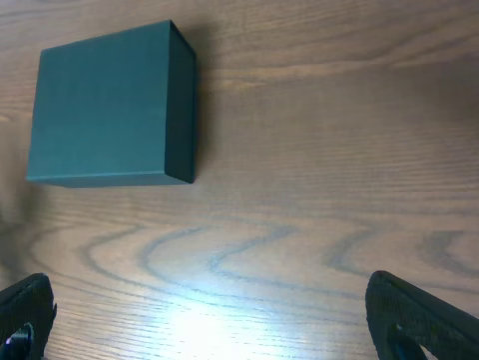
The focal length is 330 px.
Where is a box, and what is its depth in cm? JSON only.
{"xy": [115, 114], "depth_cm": 37.7}
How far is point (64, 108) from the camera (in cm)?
40.8
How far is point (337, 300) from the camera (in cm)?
34.0
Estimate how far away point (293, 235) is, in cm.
36.7
